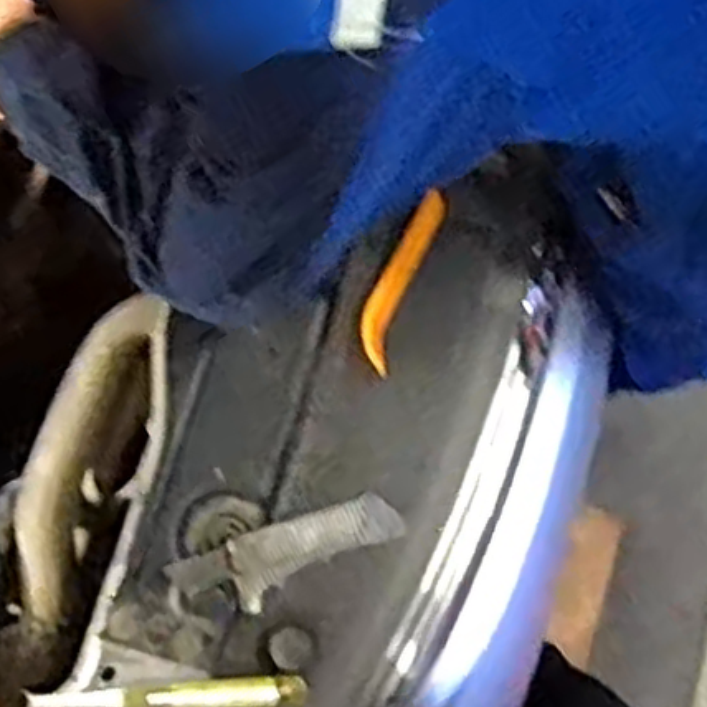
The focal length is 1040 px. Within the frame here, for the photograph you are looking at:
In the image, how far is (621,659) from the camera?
1469 millimetres

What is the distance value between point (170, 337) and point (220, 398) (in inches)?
2.08

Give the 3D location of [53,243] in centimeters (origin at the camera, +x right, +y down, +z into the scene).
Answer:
(-31.9, -11.7, 108.6)

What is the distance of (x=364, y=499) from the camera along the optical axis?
698 millimetres

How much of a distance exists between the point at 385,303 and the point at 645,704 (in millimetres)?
960

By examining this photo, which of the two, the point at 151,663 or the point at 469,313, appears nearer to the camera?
the point at 151,663

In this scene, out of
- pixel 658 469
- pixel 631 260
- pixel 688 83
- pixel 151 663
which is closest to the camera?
pixel 688 83

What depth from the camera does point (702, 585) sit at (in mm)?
1518

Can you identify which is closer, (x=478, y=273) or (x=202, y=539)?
(x=202, y=539)

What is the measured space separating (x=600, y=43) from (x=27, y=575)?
521mm

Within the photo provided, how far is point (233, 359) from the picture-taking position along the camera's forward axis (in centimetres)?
70.2

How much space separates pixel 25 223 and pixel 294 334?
0.472 metres

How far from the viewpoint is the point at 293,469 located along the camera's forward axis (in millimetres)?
701

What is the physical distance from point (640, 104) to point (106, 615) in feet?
1.430

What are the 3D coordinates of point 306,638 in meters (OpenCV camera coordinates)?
(-0.030, 0.176, 0.663)

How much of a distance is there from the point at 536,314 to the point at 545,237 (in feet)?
0.203

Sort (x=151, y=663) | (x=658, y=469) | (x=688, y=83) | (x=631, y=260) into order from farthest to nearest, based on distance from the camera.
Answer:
(x=658, y=469) > (x=631, y=260) > (x=151, y=663) > (x=688, y=83)

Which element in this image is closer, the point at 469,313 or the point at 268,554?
the point at 268,554

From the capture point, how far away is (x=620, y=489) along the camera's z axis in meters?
1.517

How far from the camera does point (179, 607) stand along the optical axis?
0.658m

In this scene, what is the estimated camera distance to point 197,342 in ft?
2.290

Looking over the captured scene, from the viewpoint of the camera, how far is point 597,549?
1.484 m

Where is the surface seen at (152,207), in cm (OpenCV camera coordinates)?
(-12.2, -8.9, 62.2)
